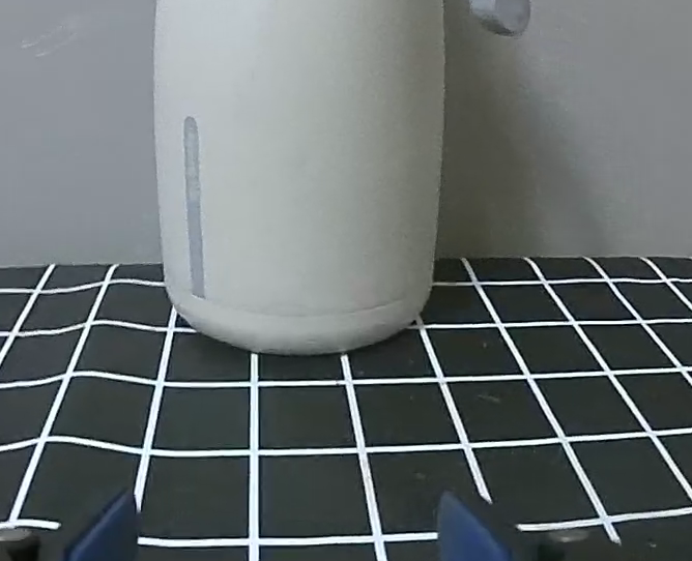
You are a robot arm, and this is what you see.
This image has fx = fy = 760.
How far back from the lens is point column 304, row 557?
Approximately 22.4 cm
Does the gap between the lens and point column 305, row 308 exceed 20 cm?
Yes
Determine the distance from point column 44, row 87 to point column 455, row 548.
Approximately 37.8 cm
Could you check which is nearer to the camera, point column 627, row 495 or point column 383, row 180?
Point column 627, row 495
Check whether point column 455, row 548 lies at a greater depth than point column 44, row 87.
No
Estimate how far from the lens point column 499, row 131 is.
Approximately 43.6 cm
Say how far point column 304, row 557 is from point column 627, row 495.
Approximately 11.7 cm
